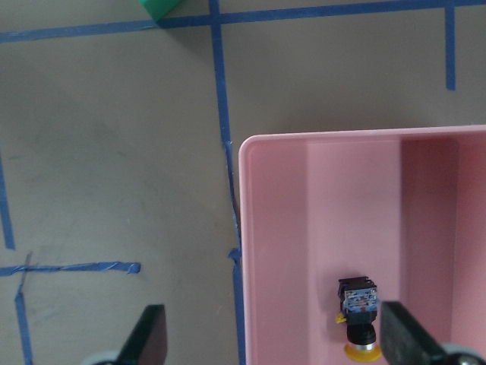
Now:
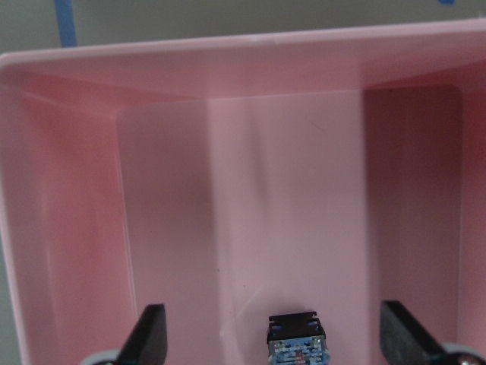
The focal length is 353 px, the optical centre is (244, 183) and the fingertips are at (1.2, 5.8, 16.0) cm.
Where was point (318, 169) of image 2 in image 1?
[372, 188]
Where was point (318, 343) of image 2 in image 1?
[373, 292]
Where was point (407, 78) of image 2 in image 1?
[428, 136]
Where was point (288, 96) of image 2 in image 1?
[355, 143]
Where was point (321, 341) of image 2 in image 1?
[375, 291]
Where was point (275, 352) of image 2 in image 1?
[347, 297]
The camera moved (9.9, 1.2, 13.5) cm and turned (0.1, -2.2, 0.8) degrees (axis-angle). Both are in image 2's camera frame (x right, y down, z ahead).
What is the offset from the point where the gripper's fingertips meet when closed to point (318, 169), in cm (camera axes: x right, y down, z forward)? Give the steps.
In image 1: (372, 188)
Lens distortion: small
Without the rotation = (372, 188) rotated by (-0.1, 2.2, -0.8) degrees = (388, 187)
Disparity in x = 388 - 318 = 70 px
Pixels from centre = 388 - 244 = 144 px
Depth = (focal length * move right - pixels from centre * move ahead) / disparity = (353 * 9.9 - 144 * 13.5) / 70 = (3494.7 - 1944) / 70 = 1550.7 / 70 = 22.2 cm
Right of the camera = (x - centre x) * depth / focal length = (318 - 244) * 22.2 / 353 = 4.7 cm
Down from the camera = (y - centre y) * depth / focal length = (169 - 183) * 22.2 / 353 = -0.9 cm
From the fingertips = (right, down, depth) - fingertips = (4.7, -0.9, 22.2) - (1.2, 5.8, 16.0) = (3.5, -6.7, 6.2) cm
Would the fingertips close on that exact spot? no
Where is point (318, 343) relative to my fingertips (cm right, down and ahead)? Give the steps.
In image 1: (373, 292)
Lens distortion: small
Without the rotation = (373, 292) rotated by (-0.1, 2.2, -0.8) degrees = (390, 292)
Disparity in x = 390 - 318 = 72 px
Pixels from centre = 390 - 244 = 146 px
Depth = (focal length * move right - pixels from centre * move ahead) / disparity = (353 * 9.9 - 146 * 13.5) / 72 = (3494.7 - 1971) / 72 = 1523.7 / 72 = 21.2 cm
Right of the camera = (x - centre x) * depth / focal length = (318 - 244) * 21.2 / 353 = 4.4 cm
Down from the camera = (y - centre y) * depth / focal length = (343 - 183) * 21.2 / 353 = 9.6 cm
From the fingertips = (right, down, depth) - fingertips = (4.4, 9.6, 21.2) - (1.2, 5.8, 16.0) = (3.2, 3.8, 5.2) cm
Would the fingertips close on that exact spot? no
